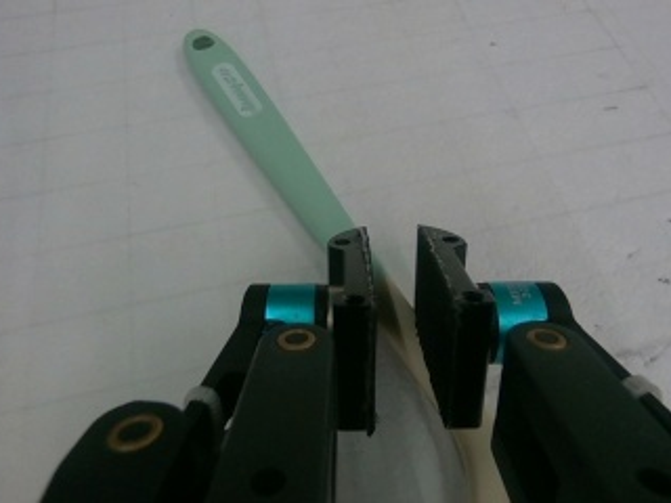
how far away is the spot at column 110, row 101 from the camera in this shot
Roughly is fine. -> 0.14 metres
Give me the range from the camera to the spot at column 437, row 66. Roughly is fine. -> 0.15 metres
How far is the spot at column 382, row 26 from me, looking through this camera? Roughly is fine. -> 0.16 metres
i need the depth for the spot at column 156, row 141
Roughly is fine. -> 0.14 metres
Give me the direct distance from the spot at column 382, row 26 to the spot at column 437, row 66. Roughly is fine. -> 0.03 metres
